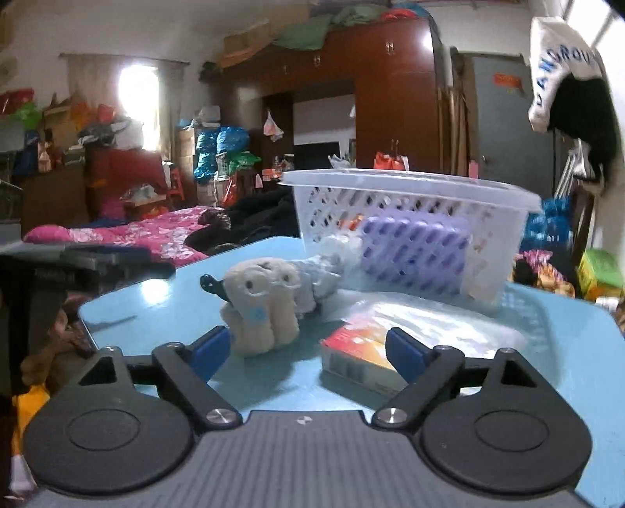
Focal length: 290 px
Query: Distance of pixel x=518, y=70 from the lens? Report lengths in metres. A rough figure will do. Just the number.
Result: 1.66
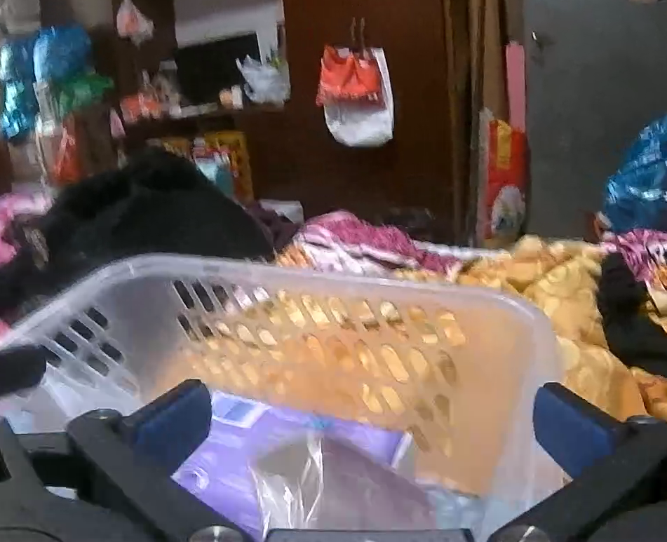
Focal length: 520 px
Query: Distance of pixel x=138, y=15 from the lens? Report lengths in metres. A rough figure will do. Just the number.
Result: 2.76
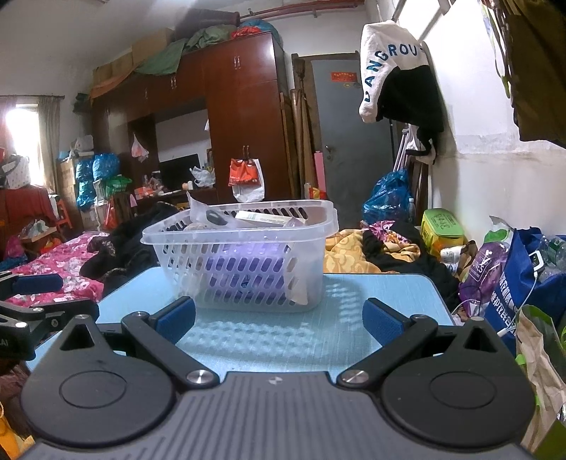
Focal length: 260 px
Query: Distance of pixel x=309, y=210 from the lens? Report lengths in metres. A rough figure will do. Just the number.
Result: 0.47
